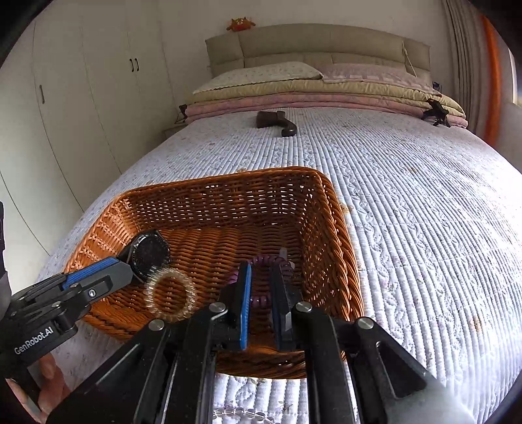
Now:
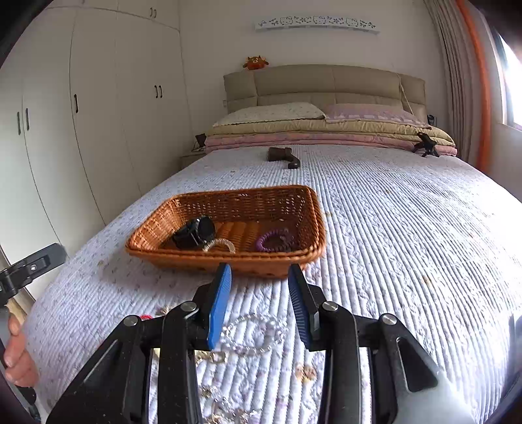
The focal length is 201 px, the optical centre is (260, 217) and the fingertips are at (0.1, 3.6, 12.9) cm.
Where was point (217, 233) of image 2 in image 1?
[175, 251]
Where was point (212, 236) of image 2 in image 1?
[164, 264]
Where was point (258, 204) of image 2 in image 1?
[237, 201]
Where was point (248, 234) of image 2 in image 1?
[220, 255]
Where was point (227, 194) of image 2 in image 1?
[188, 187]
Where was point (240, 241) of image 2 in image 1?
[209, 267]
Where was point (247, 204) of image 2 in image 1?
[220, 201]
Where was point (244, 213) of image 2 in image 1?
[217, 215]
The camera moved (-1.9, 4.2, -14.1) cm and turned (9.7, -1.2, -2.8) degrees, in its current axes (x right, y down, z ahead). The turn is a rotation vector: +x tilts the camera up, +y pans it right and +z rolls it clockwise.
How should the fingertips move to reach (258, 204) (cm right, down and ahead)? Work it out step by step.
In image 1: (237, 201)
Lens distortion: small
Corrected for the turn = (237, 201) rotated by (-9.7, 1.2, 2.8) degrees = (241, 234)
Shift in y = 234 − 204 = 30 px
Pixels from centre = 234 − 217 = 17 px
Depth = (focal length × move down − pixels from centre × move ahead) ÷ shift = (201 × 4.2 − 17 × (-14.1)) ÷ 30 = (844.2 − (-239.7)) ÷ 30 = 1083.9 ÷ 30 = 36.1 cm
Right of the camera = (x − centre x) × depth ÷ focal length = (258 − 260) × 36.1 ÷ 201 = -0.4 cm
Down from the camera = (y − centre y) × depth ÷ focal length = (204 − 217) × 36.1 ÷ 201 = -2.3 cm
Offset = (right, down, depth) − fingertips = (-0.4, -2.3, 36.1) − (0.1, 3.6, 12.9) = (-0.5, -5.9, 23.2) cm
Would closing now pinch that exact spot? no
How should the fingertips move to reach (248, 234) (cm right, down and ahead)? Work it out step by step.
In image 1: (220, 255)
Lens distortion: small
Corrected for the turn = (220, 255) rotated by (-9.7, 1.2, 2.8) degrees = (220, 289)
Shift in y = 289 − 234 = 55 px
Pixels from centre = 289 − 217 = 72 px
Depth = (focal length × move down − pixels from centre × move ahead) ÷ shift = (201 × 4.2 − 72 × (-14.1)) ÷ 55 = (844.2 − (-1015.2)) ÷ 55 = 1859.4 ÷ 55 = 33.8 cm
Right of the camera = (x − centre x) × depth ÷ focal length = (248 − 260) × 33.8 ÷ 201 = -2.0 cm
Down from the camera = (y − centre y) × depth ÷ focal length = (234 − 217) × 33.8 ÷ 201 = 2.9 cm
Offset = (right, down, depth) − fingertips = (-2.0, 2.9, 33.8) − (0.1, 3.6, 12.9) = (-2.1, -0.7, 20.9) cm
Would closing now pinch that exact spot? no
